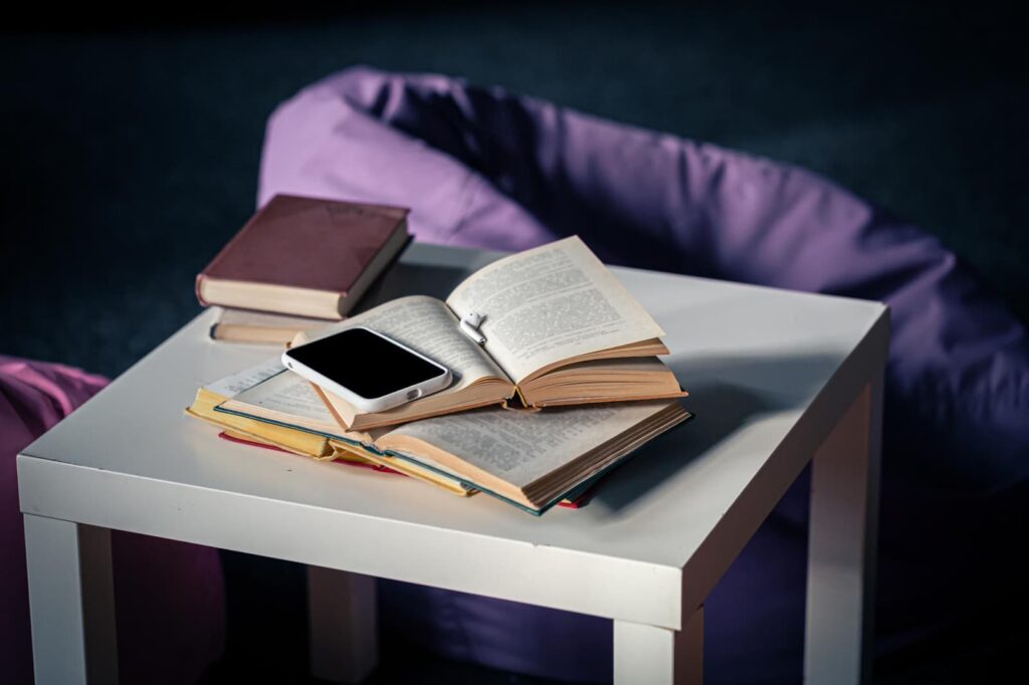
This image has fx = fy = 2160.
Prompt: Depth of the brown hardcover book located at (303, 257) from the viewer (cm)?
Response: About 201 cm.

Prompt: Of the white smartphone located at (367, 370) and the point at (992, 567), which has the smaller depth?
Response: That would be the white smartphone located at (367, 370).

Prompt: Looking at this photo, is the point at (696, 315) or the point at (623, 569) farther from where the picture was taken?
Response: The point at (696, 315), by depth.

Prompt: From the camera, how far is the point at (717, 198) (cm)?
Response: Approximately 272 cm.

